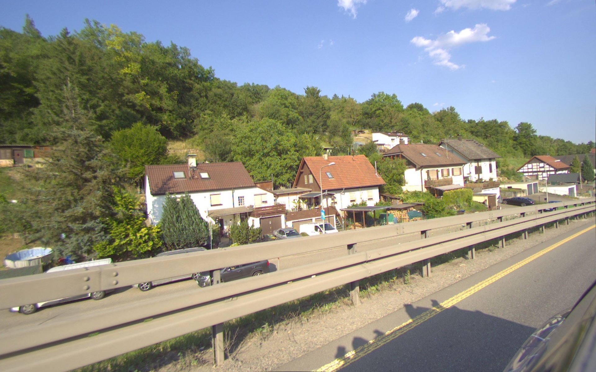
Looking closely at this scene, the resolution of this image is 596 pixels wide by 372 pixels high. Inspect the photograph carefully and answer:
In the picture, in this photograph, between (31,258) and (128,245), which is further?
(31,258)

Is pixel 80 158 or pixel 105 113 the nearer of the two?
pixel 80 158

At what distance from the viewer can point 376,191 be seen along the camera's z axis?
4353 centimetres

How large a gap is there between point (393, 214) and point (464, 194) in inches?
652

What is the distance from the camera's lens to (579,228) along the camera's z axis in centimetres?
1036

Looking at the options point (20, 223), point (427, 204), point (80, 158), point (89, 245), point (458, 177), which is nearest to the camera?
point (89, 245)

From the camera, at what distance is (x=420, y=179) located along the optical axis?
46.9 meters

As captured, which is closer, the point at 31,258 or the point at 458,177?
the point at 31,258

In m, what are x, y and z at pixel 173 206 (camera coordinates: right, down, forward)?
(-9.13, 1.73, 23.32)

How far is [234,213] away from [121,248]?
569 inches

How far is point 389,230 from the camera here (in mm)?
34414

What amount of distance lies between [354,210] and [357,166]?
1078 centimetres

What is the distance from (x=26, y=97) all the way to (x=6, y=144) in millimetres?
13286

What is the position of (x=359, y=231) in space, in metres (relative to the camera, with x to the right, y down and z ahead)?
(7.50, 5.40, 34.99)

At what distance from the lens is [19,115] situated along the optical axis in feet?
152

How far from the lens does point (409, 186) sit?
48682mm

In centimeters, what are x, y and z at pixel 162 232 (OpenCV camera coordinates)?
(-960, 353, 2247)

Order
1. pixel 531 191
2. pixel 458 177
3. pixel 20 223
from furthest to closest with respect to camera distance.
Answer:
1. pixel 531 191
2. pixel 458 177
3. pixel 20 223

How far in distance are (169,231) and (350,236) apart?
19181 millimetres

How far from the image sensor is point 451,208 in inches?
1537

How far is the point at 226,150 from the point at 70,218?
28.8 metres

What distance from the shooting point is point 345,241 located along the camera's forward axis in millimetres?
30726

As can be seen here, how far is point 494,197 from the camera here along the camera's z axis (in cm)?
4789
